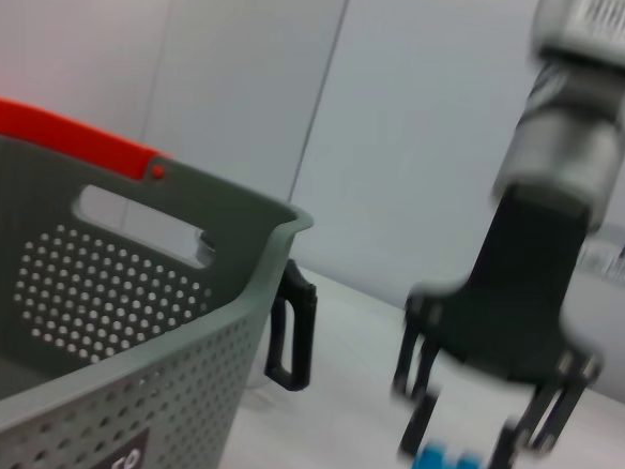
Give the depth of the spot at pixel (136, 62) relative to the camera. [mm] 589 mm.
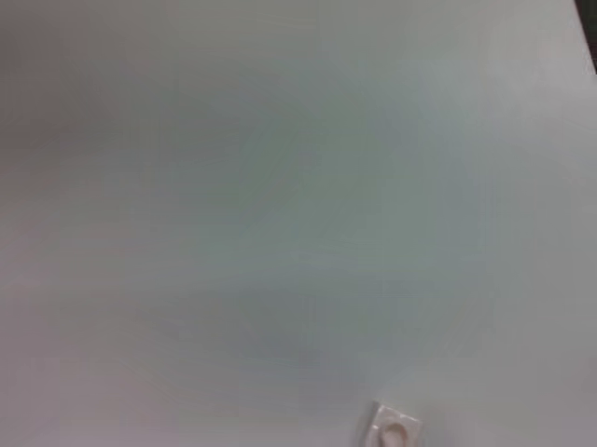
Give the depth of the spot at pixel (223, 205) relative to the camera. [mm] 215 mm.
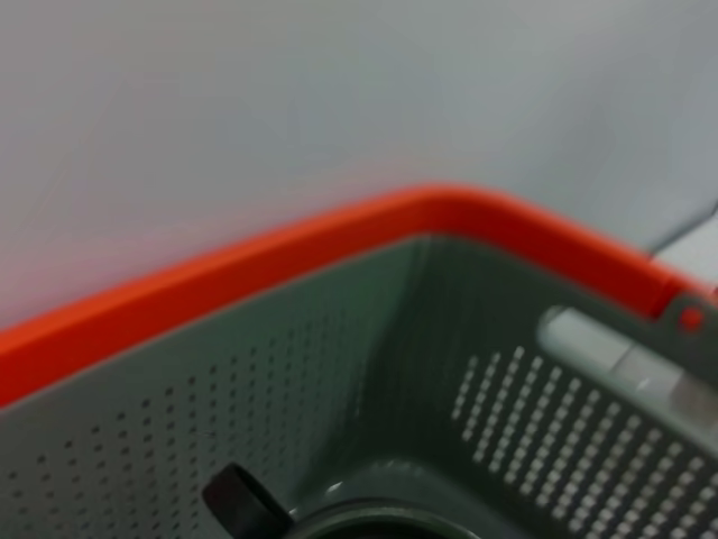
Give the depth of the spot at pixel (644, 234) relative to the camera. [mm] 627 mm.
